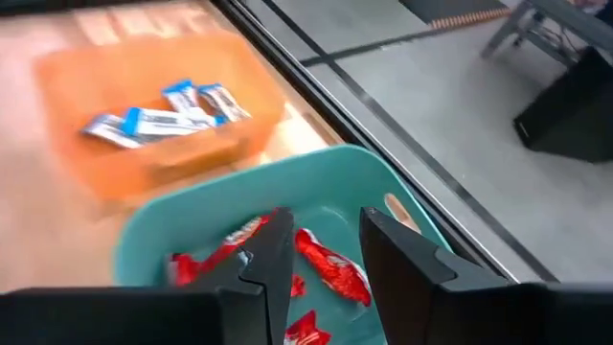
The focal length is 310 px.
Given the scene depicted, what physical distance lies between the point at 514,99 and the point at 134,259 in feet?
8.765

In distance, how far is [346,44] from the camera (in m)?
2.143

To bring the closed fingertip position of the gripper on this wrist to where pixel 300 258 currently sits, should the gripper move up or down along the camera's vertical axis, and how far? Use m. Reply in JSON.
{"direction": "down", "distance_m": 0.057}

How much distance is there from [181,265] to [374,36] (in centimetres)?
240.8

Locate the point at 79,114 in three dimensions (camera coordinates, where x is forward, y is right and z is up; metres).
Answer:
(0.298, -0.218, 0.055)

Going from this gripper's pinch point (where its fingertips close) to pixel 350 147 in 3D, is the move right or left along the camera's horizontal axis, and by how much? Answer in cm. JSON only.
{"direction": "right", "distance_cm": 2.7}

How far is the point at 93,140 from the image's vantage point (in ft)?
0.952

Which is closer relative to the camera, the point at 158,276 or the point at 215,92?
the point at 158,276

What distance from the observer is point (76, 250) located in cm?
23.9

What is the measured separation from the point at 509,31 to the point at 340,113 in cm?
270.2

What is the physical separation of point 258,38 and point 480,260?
38.2cm

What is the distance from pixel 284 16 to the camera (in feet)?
7.192

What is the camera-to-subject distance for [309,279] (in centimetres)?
26.5

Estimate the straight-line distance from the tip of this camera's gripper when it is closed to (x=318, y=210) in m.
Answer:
0.195

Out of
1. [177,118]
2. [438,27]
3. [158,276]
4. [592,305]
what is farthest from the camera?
[438,27]

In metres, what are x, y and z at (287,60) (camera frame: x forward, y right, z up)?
(0.419, -0.023, 0.148)

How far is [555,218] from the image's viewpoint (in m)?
1.634

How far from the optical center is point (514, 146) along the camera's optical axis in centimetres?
191.3

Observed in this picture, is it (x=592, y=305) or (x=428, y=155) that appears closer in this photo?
(x=592, y=305)

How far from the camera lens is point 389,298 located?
0.270 ft

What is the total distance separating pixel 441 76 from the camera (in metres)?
2.190

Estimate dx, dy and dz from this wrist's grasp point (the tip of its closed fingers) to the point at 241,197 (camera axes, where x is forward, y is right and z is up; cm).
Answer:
(13.0, -5.9, -0.2)

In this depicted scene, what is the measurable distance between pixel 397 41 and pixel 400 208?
2.390m

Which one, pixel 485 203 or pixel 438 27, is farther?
pixel 438 27

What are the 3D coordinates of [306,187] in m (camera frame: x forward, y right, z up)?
(0.276, 0.002, -0.014)

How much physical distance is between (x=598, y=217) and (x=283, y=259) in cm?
233.1

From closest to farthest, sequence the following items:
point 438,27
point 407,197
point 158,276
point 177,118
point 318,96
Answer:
1. point 158,276
2. point 407,197
3. point 177,118
4. point 318,96
5. point 438,27
